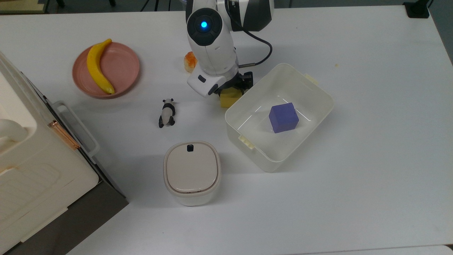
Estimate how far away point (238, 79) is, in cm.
82.0
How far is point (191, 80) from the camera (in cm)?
73.8
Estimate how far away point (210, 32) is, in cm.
59.2
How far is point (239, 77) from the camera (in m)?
0.817
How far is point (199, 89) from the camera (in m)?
0.730
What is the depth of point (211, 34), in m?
0.592
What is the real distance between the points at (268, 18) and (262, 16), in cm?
2.3
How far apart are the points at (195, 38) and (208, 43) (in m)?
0.026
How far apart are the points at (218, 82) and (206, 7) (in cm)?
17.6
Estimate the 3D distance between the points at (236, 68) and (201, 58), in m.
0.118
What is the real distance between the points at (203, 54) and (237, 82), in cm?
22.7
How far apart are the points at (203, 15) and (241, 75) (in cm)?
25.8
